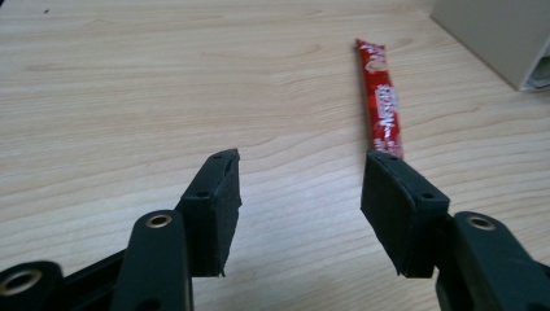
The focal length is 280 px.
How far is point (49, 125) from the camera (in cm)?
16.0
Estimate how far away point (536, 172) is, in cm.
17.5
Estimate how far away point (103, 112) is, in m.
0.170
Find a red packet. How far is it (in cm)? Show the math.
Pixel: (380, 95)
Endpoints: (366, 100), (396, 95)
Size in pixels = √((396 - 366)² + (100 - 95)²) = 30 px
Real size ≈ 2.0 cm
Depth = focal length · real size / size in pixels = 280 · 2.0 / 30 = 18.7 cm
